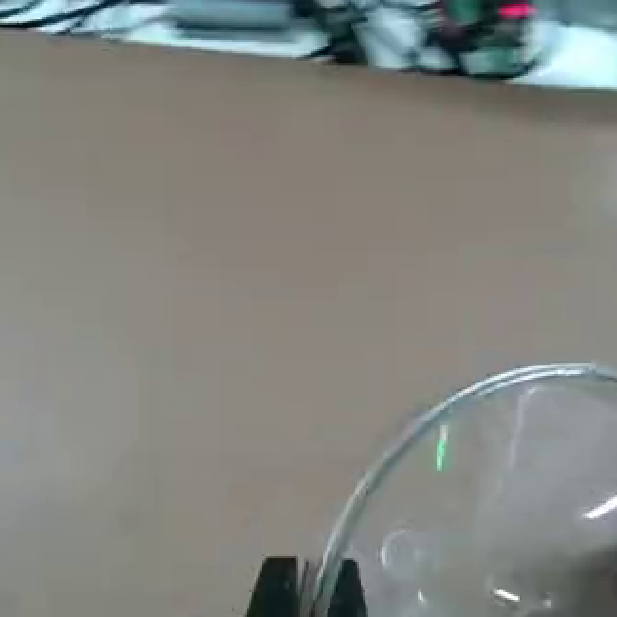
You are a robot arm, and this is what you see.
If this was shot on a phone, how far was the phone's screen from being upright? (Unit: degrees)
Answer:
75
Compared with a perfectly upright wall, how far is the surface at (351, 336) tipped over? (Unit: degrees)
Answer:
90
